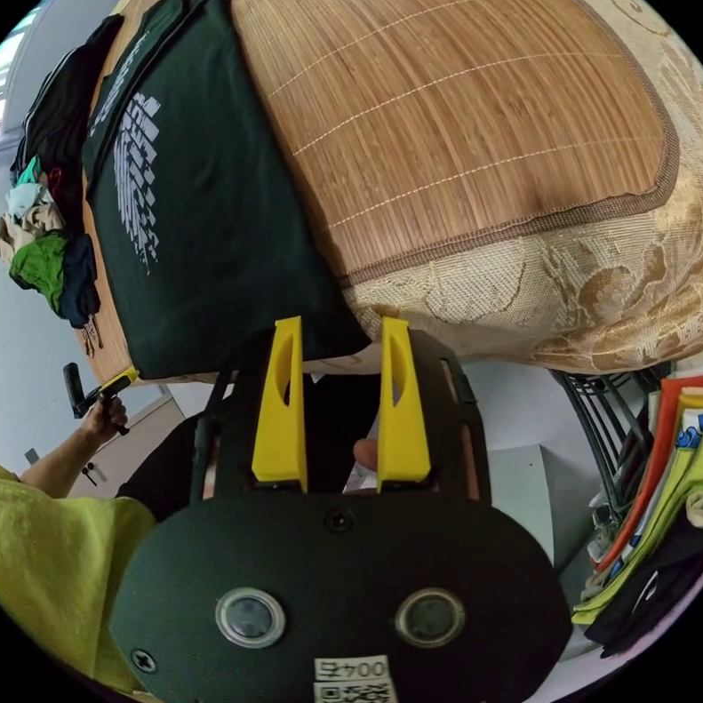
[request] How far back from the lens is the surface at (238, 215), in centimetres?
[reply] That's 17.7 centimetres.
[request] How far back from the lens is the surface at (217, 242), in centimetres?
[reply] That's 20.0 centimetres.
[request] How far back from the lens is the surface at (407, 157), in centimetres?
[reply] That's 12.0 centimetres.
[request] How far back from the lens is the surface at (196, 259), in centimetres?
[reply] That's 21.9 centimetres.
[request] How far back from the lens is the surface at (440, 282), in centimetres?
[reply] That's 14.7 centimetres.
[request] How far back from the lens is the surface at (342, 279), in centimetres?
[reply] That's 17.2 centimetres.
